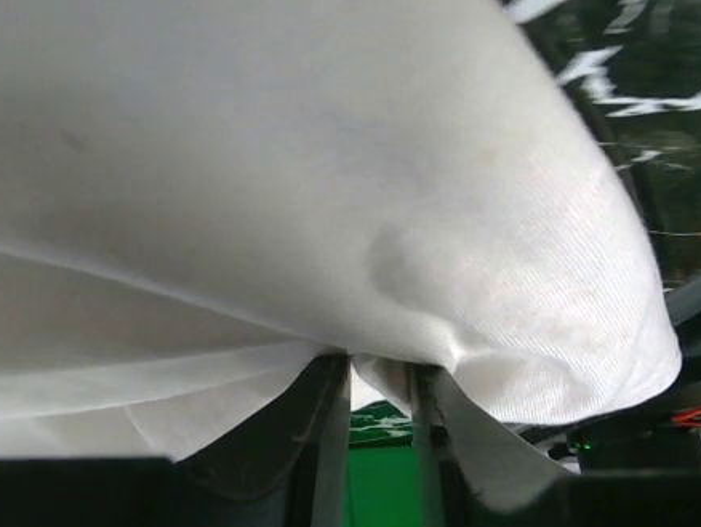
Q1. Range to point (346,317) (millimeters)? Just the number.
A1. 122

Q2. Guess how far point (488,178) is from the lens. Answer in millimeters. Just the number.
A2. 94

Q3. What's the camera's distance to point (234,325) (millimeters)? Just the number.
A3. 132

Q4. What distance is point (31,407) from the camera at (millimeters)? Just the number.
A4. 153

